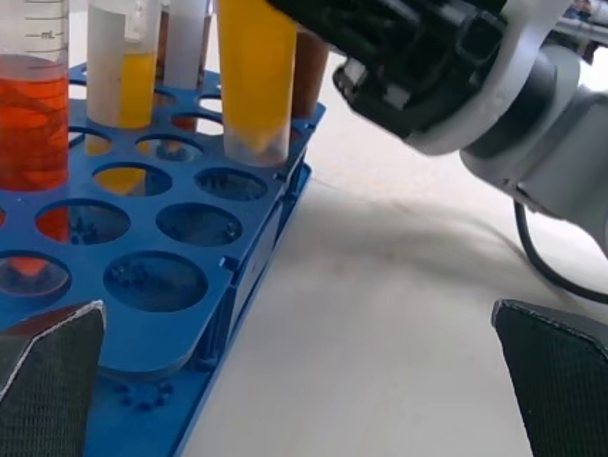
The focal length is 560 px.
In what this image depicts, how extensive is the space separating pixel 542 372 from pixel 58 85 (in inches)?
5.99

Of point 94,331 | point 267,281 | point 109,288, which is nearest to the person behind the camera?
point 94,331

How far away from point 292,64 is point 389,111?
0.041 metres

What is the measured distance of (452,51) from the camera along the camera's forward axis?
7.58 inches

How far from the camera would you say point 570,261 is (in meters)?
0.329

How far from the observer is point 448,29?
0.190m

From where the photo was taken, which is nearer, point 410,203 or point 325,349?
point 325,349

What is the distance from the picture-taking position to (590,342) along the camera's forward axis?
7.7 centimetres

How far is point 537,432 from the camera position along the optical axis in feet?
0.291

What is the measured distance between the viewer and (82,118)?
23.6 centimetres

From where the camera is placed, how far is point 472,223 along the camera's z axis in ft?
1.127

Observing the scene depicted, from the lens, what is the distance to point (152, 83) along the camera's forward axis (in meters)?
0.239

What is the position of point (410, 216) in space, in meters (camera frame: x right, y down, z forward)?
(0.061, -0.007, 0.331)

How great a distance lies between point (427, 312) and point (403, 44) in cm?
11.5

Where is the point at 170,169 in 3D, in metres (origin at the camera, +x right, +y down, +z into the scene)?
(-0.051, -0.022, 0.211)

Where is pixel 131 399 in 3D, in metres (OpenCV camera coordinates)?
(-0.052, 0.052, 0.161)

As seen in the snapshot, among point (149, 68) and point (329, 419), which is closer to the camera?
point (329, 419)

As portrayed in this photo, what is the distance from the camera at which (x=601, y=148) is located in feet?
0.782

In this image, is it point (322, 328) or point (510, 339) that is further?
point (322, 328)

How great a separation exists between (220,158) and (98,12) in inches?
2.85

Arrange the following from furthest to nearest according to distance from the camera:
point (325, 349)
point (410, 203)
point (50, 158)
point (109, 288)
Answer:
point (410, 203)
point (325, 349)
point (50, 158)
point (109, 288)

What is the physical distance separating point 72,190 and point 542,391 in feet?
0.497

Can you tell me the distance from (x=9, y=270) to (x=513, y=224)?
287 mm
